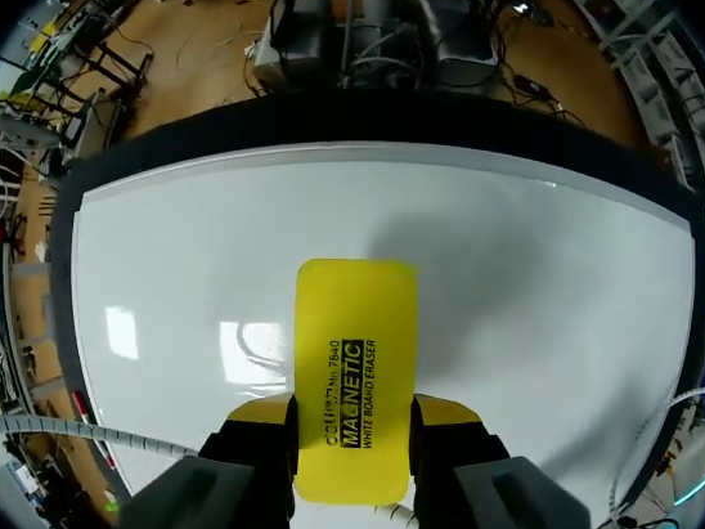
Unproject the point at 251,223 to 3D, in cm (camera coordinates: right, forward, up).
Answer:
(-7.4, 18.9, 3.1)

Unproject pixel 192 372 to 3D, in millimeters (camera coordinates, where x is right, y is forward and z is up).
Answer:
(-139, 192, -91)

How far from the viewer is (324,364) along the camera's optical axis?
0.295ft

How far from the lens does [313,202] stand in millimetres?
186

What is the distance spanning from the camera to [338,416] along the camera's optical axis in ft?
0.280

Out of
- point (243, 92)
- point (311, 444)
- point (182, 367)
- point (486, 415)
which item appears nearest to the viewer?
point (311, 444)

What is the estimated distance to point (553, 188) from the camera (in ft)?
0.561

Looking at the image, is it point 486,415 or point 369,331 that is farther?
point 486,415

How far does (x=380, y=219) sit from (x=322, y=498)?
164 millimetres

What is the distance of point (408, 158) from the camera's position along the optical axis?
18.1 centimetres

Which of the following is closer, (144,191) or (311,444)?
(311,444)

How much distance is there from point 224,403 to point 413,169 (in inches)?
9.37

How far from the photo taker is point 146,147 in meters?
0.205

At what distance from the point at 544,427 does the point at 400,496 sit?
19.0 cm

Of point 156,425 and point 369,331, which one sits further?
point 156,425

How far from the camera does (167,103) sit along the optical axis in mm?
1072

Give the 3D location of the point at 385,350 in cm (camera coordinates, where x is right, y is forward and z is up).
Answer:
(1.1, 9.0, -3.0)

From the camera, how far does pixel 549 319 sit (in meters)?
0.170

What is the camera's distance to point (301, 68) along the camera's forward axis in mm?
696

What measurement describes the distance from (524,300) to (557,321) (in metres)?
0.041

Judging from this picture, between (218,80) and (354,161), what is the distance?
55.59 inches

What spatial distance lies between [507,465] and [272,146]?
0.741ft

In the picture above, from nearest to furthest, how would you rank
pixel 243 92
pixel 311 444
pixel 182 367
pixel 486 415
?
pixel 311 444
pixel 486 415
pixel 182 367
pixel 243 92
